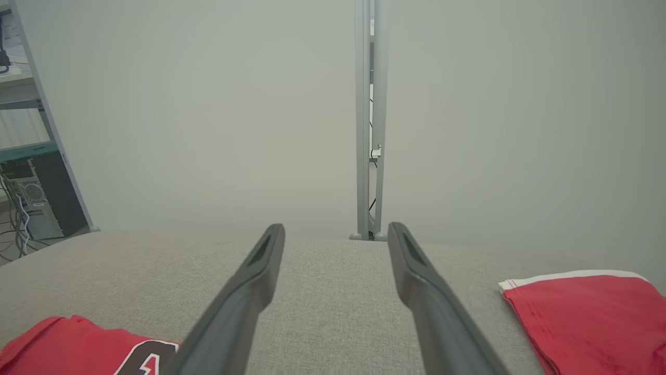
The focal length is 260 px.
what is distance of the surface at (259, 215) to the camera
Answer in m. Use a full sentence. From the viewpoint of this photo, the surface at (259, 215) is 0.787 m away.
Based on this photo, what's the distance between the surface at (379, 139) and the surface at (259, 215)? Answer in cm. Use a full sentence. The distance separating the surface at (379, 139) and the surface at (259, 215) is roughly 41.9 cm.
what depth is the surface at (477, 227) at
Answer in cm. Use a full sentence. From the lens, the surface at (477, 227) is about 69.2 cm away.
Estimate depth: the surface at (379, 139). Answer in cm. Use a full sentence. From the lens, the surface at (379, 139) is about 66.7 cm away.
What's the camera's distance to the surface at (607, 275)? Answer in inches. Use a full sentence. From where the picture was taken, the surface at (607, 275) is about 11.0 in away.
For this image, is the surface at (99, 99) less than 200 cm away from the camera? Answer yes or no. yes
